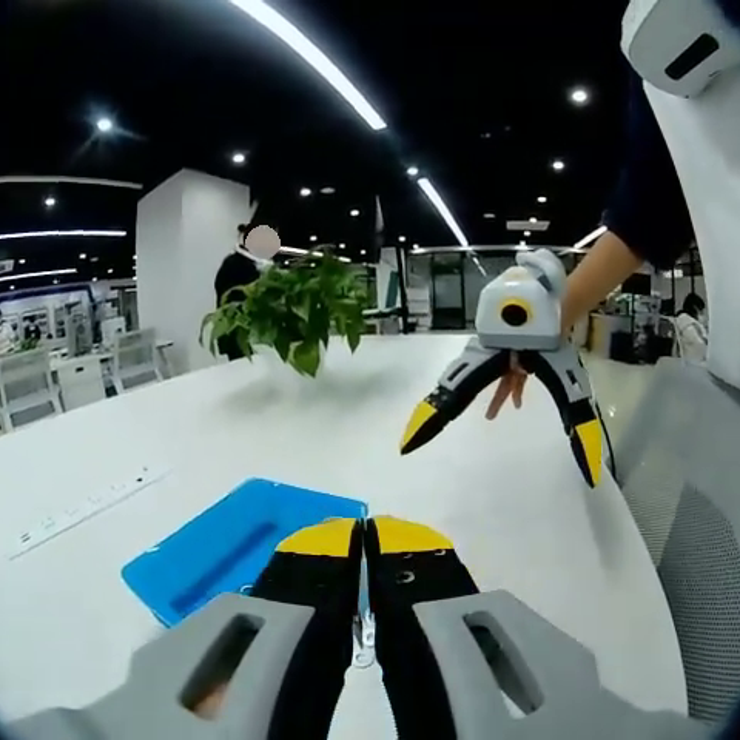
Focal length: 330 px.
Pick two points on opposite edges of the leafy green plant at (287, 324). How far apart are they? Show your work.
Physical span ≈ 30.3 cm
Edges: (244, 352), (356, 280)
Apparent span = √((356 - 244)² + (352 - 280)²) = 133 px
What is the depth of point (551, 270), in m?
0.229
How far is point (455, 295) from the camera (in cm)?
552.5
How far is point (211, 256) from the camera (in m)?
3.037
